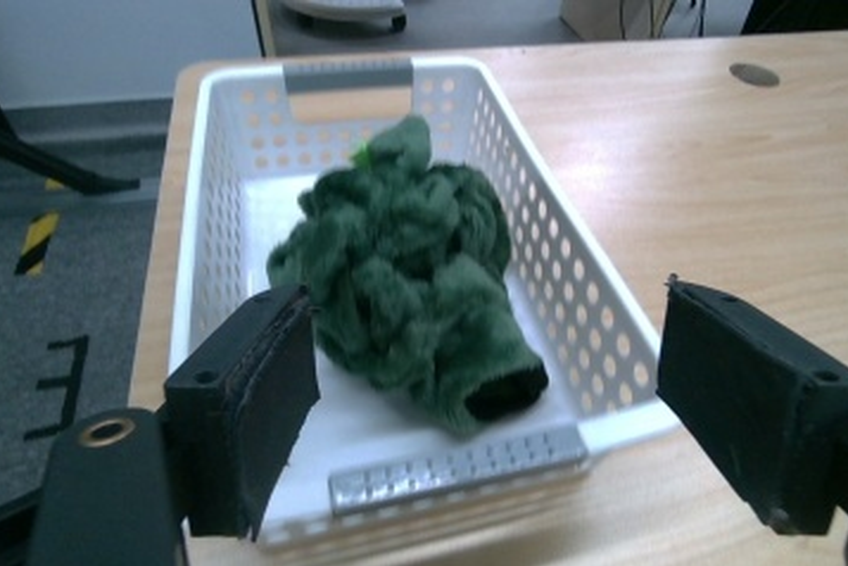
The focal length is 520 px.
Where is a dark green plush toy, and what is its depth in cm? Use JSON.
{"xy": [397, 246], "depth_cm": 20.7}
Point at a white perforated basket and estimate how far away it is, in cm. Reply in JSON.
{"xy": [264, 148], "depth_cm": 33.6}
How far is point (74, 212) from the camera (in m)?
1.169
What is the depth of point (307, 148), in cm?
34.5
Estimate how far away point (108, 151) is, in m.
1.317
